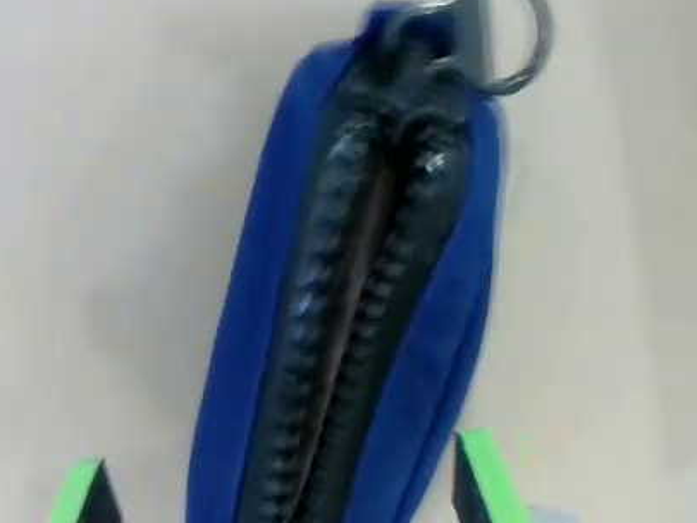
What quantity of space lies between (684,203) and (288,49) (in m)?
0.195

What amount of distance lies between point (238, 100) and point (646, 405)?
0.802 feet

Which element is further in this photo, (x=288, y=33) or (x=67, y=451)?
(x=67, y=451)

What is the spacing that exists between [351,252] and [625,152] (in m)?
0.164

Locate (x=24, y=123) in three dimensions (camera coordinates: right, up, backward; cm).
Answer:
(-13.8, 6.2, -24.0)

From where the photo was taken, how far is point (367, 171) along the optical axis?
162 millimetres

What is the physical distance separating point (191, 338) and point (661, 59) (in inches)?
9.80

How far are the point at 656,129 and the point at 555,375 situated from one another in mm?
124

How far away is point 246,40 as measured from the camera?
24.1 cm

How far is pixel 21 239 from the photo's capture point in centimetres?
25.1

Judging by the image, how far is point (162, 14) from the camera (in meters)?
0.236

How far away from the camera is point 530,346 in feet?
0.910

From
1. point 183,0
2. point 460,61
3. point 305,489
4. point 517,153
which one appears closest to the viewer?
point 460,61

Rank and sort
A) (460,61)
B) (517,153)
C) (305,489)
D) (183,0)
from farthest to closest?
1. (517,153)
2. (183,0)
3. (305,489)
4. (460,61)

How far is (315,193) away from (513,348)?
0.497 ft

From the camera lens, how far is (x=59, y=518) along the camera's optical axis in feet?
0.373

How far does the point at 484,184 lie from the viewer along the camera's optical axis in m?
0.175

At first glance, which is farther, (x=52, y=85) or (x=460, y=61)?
(x=52, y=85)

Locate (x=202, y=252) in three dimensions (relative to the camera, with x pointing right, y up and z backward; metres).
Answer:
(-0.061, 0.004, -0.258)

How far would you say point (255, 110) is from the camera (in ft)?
0.810

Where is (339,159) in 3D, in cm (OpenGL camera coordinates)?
(-0.2, 2.7, -16.1)

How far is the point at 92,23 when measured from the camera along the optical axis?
234mm
